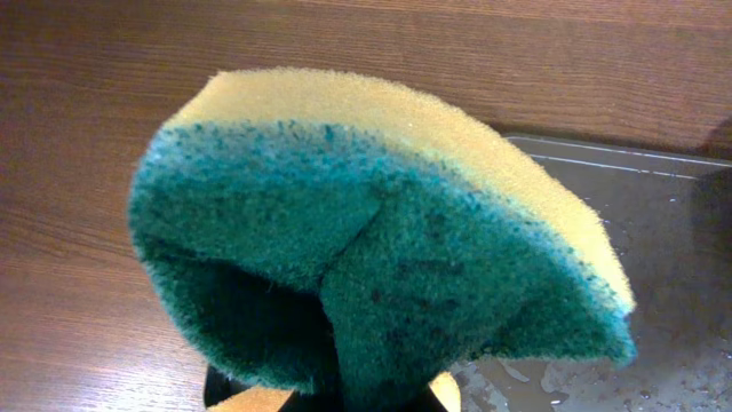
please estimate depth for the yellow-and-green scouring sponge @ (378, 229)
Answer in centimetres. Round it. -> The depth is 6 cm.
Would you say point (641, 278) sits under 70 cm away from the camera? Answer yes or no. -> yes
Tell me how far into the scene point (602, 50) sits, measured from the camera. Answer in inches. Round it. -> 14 in from the camera.
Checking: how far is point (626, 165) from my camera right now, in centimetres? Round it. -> 33 cm or so.
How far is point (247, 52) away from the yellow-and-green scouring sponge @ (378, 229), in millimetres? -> The distance is about 366 mm.
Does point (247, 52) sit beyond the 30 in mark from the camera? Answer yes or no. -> no
